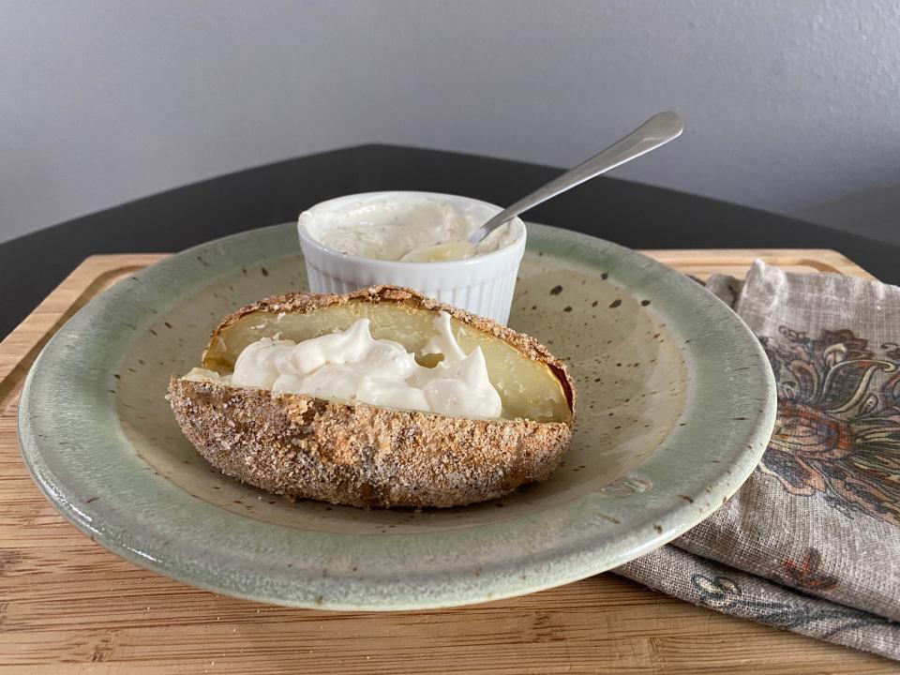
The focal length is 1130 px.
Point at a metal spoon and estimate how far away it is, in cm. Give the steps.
Location: (592, 167)
Opposite edges: (469, 238), (679, 118)
Span in the image = √((679 − 469)² + (238 − 118)²) = 242 px
True span ≈ 9.7 cm
Distance = focal length × true span ÷ span in the image = 1130 × 9.7 ÷ 242 = 45.3 cm
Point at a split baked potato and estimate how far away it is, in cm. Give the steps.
Location: (367, 429)
Opposite edges: (171, 398), (570, 421)
Span in the image = √((570 − 171)² + (421 − 398)²) = 400 px
True span ≈ 12.0 cm
Distance = focal length × true span ÷ span in the image = 1130 × 12.0 ÷ 400 = 33.9 cm
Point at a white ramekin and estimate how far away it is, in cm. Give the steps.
Location: (423, 277)
Opposite edges: (303, 253), (515, 277)
Span in the image = √((515 − 303)² + (277 − 253)²) = 213 px
True span ≈ 8.0 cm
Distance = focal length × true span ÷ span in the image = 1130 × 8.0 ÷ 213 = 42.4 cm
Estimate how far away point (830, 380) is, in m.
0.416
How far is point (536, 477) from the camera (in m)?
0.347
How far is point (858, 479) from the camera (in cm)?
36.6
